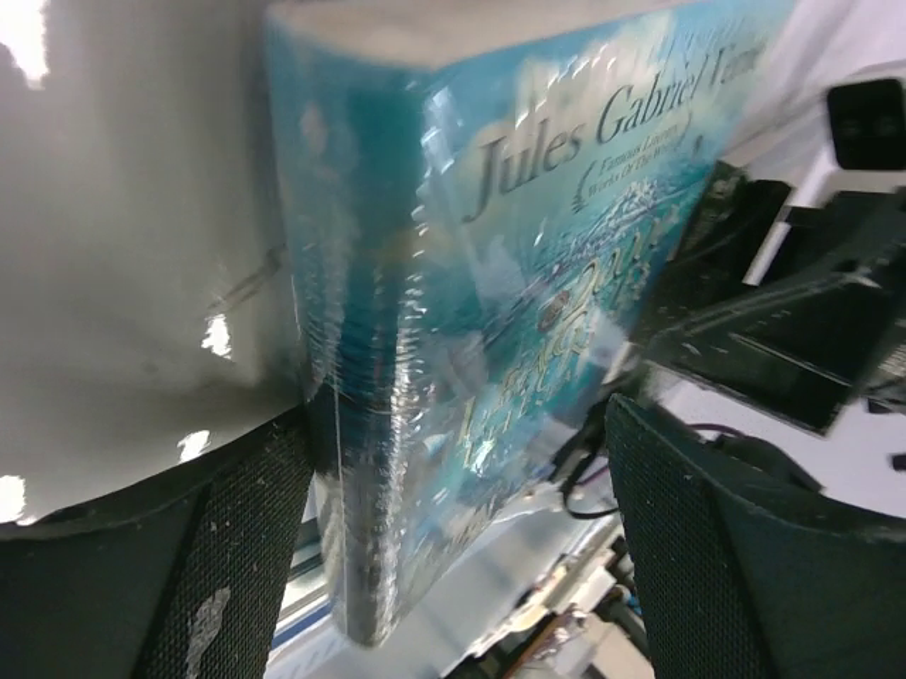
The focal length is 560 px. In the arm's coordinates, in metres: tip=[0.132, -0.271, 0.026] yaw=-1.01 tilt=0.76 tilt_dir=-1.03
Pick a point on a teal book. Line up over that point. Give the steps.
Teal book: pixel (496, 163)
Where the gripper would land: (455, 410)
Gap right in the picture ~ 0.008 m
Gap up in the picture ~ 0.074 m
Picture right, in the arm's axes = (cos(yaw), sin(yaw)) = (cos(-1.01), sin(-1.01)) = (0.532, -0.847)
Picture up, in the arm's axes = (-sin(yaw), cos(yaw)) = (0.847, 0.532)
Move = gap right * picture right + gap up * picture up = 0.008 * (0.532, -0.847) + 0.074 * (0.847, 0.532) = (0.067, 0.033) m
Goal = tip + move = (0.132, -0.271) + (0.067, 0.033) = (0.199, -0.238) m
Distance to move = sqrt(0.067**2 + 0.033**2) = 0.075 m
Already lined up (within 0.02 m)? 0.075 >= 0.02, so no
